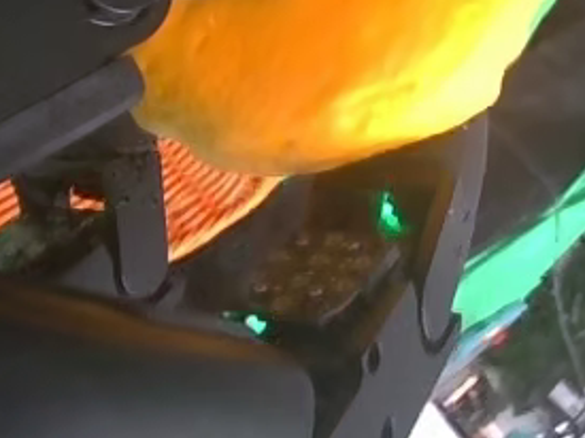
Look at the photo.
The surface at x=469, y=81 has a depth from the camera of 102 mm.
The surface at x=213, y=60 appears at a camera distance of 104 mm.
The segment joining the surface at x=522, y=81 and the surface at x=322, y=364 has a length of 1113 mm.
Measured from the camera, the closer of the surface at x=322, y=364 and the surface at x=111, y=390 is the surface at x=111, y=390.
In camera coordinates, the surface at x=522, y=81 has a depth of 1146 mm.
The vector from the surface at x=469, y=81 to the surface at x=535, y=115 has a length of 1078 mm.
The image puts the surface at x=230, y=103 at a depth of 106 mm.
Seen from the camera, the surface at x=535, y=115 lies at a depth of 1125 mm.
